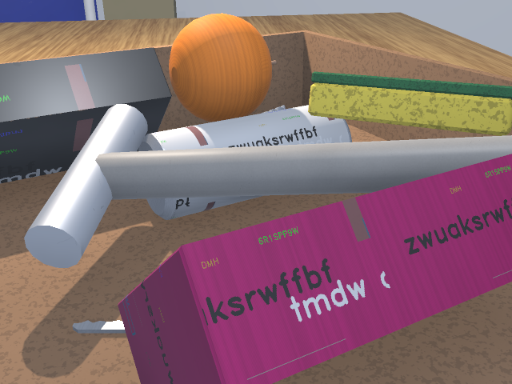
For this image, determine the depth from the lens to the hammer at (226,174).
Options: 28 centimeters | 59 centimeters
28 centimeters
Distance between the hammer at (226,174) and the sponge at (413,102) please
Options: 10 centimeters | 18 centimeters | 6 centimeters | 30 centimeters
10 centimeters
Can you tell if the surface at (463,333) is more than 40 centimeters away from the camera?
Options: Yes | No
No
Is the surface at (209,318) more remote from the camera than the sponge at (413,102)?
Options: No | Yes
No
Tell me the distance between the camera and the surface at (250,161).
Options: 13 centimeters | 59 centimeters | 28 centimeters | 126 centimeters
28 centimeters
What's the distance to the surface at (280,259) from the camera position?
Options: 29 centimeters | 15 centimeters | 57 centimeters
15 centimeters
